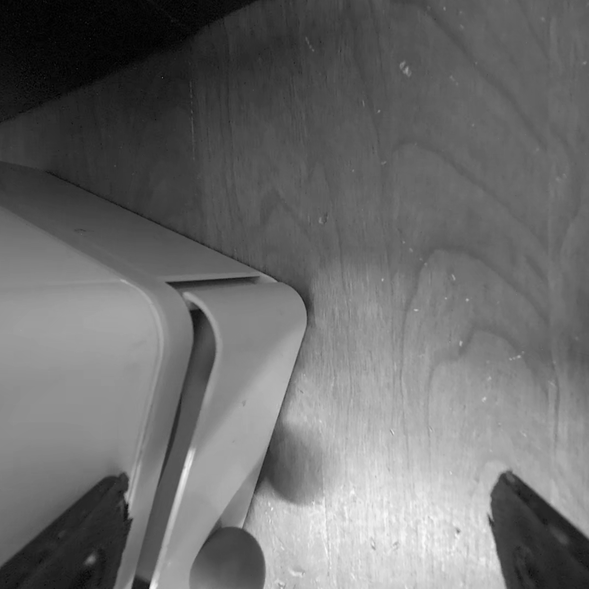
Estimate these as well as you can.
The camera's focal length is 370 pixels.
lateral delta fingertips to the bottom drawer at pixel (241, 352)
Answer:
left: 2.3cm
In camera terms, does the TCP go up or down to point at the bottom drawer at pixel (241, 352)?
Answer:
up
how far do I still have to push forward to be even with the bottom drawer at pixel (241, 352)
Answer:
roughly 3.2cm
